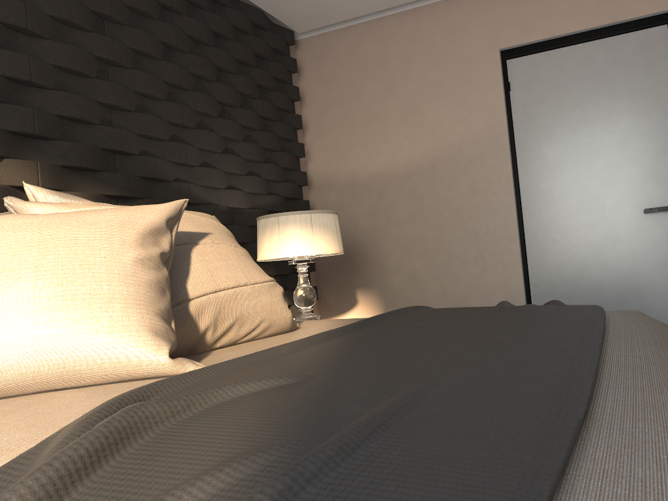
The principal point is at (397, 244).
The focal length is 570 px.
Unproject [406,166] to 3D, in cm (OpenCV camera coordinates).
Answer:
(7, -53, 389)

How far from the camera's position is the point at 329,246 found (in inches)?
116

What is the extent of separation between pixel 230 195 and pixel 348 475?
2862mm

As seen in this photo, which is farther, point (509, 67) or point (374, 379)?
point (509, 67)

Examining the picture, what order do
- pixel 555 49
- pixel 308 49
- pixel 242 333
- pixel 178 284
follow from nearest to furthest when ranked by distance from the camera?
pixel 178 284
pixel 242 333
pixel 555 49
pixel 308 49

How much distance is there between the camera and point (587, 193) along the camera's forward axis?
3496 mm

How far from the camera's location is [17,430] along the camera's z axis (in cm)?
80

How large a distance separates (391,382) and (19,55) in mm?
2105

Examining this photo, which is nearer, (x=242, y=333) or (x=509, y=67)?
(x=242, y=333)

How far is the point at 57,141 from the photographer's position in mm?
2229

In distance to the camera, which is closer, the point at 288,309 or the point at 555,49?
the point at 288,309

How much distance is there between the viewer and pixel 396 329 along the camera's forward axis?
4.43 ft

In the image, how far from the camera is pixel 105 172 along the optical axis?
7.95ft

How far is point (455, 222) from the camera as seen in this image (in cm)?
376

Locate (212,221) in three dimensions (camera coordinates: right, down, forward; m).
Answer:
(-0.53, -0.07, 1.66)

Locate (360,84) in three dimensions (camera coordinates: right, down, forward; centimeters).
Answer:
(-26, -112, 401)

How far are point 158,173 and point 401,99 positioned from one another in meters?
1.80

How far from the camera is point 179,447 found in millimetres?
613

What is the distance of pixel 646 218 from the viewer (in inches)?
133

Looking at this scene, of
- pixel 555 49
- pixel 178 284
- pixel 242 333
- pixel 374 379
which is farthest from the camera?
pixel 555 49

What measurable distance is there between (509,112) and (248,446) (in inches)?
132

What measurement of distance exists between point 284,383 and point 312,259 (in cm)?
226

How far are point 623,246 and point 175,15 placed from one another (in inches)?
110
